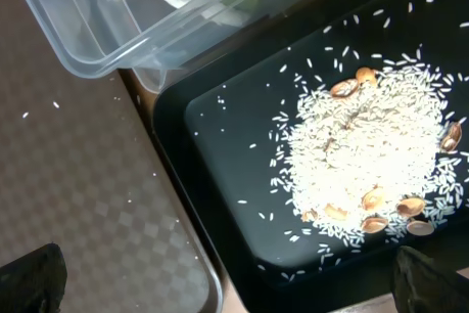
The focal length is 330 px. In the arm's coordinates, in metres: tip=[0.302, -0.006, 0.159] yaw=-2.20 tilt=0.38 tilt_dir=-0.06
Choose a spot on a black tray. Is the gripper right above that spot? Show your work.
Black tray: pixel (237, 176)
Going straight down, the gripper lands at: (270, 176)
Offset right in the picture ≈ -0.025 m
Offset up in the picture ≈ -0.001 m
Picture right, in the arm's axes = (cos(yaw), sin(yaw)) = (cos(-2.20), sin(-2.20)) = (-0.589, -0.808)
Picture up, in the arm's axes = (-sin(yaw), cos(yaw)) = (0.808, -0.589)
Move = offset right * picture right + offset up * picture up = -0.025 * (-0.589, -0.808) + (-0.001) * (0.808, -0.589) = (0.014, 0.021) m
Goal = tip + move = (0.302, -0.006) + (0.014, 0.021) = (0.316, 0.015) m
Length of the move = sqrt(0.014^2 + 0.021^2) = 0.025 m
Lined up (within 0.02 m)? 0.025 >= 0.02, so no
